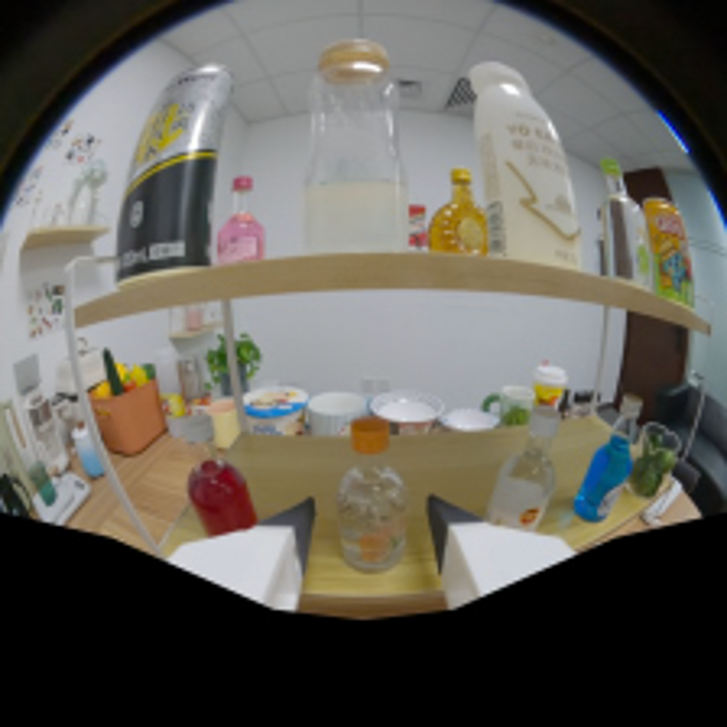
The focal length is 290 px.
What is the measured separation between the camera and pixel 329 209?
0.095 m

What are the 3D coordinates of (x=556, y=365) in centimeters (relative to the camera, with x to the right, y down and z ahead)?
(162.4, -0.3, 199.1)

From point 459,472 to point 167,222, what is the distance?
277mm

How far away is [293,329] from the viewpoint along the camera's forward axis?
194.0 cm

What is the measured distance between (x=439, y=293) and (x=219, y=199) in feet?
5.332

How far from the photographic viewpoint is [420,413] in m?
0.543

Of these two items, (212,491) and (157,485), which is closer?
(212,491)

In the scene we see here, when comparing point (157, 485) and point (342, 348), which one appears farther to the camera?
point (342, 348)

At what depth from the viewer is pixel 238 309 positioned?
190.1 centimetres

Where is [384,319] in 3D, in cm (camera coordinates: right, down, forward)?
(14.3, -31.3, 191.7)

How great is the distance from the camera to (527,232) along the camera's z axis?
9.8 cm

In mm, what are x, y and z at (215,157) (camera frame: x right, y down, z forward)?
(-78, -110, 101)

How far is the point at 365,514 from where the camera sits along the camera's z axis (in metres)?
0.120

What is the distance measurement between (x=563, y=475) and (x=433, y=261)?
252mm

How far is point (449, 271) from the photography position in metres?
0.077

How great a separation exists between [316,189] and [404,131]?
88.66 inches

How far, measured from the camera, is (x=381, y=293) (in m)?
1.874

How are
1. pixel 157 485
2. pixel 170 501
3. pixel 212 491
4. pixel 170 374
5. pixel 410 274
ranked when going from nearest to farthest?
pixel 410 274, pixel 212 491, pixel 170 501, pixel 157 485, pixel 170 374

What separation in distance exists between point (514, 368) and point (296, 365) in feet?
5.437

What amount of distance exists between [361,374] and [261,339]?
2.543 ft

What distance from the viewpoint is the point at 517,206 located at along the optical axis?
9.7 centimetres

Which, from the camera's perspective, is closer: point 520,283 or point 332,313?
point 520,283

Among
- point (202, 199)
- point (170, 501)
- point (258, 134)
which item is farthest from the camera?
point (258, 134)
